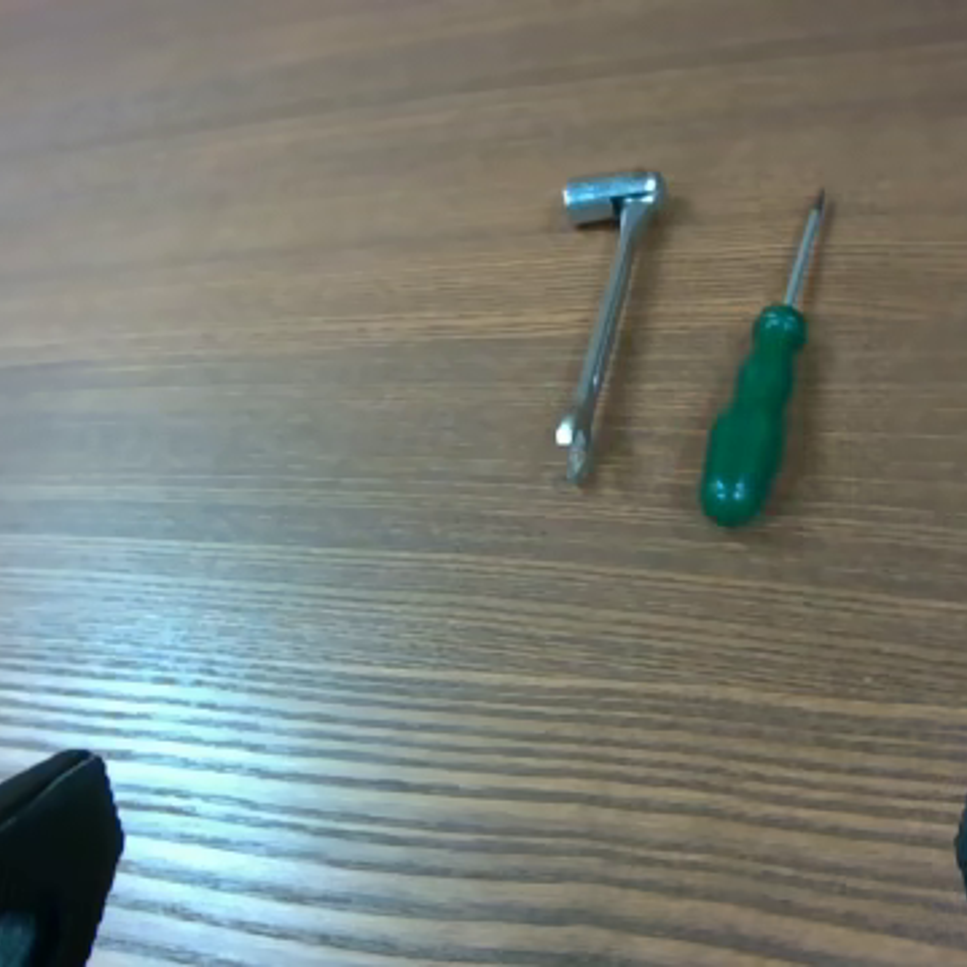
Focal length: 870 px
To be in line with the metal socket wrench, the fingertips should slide 1.1 in right.
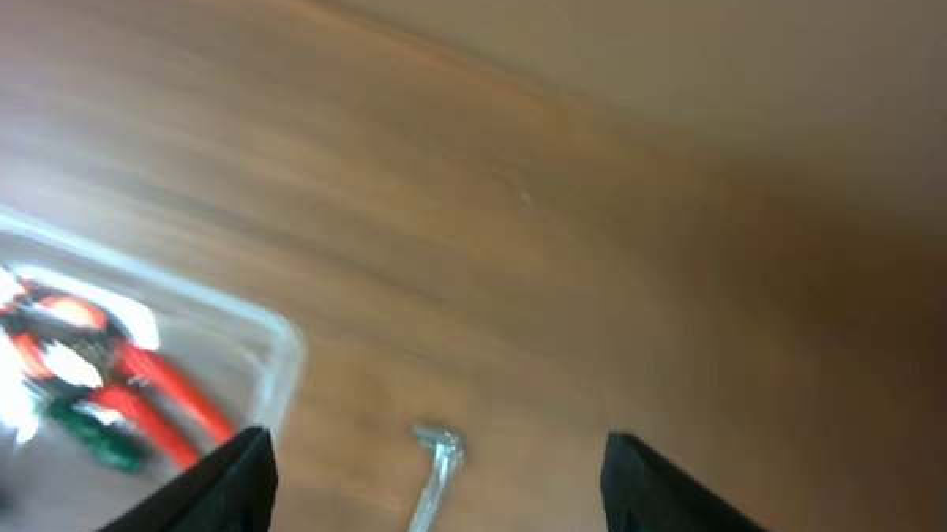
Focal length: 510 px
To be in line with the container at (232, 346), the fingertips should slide 5.9 in left.
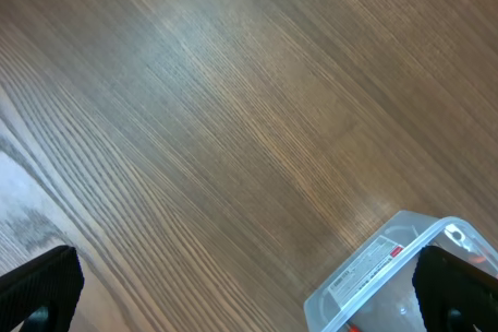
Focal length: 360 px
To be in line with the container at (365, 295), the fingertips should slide 3.8 in right.
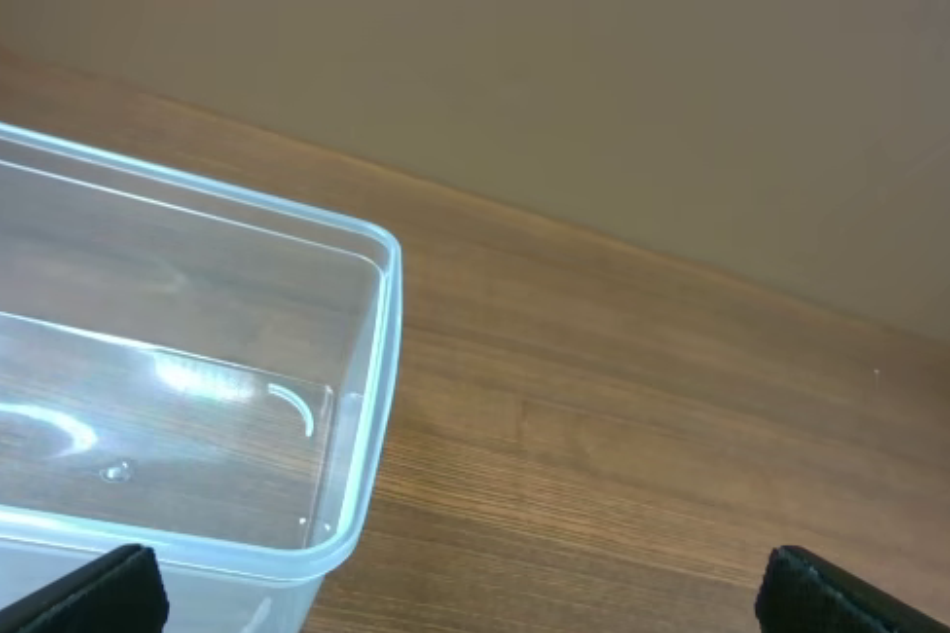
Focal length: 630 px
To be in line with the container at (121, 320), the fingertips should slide 7.4 in left.
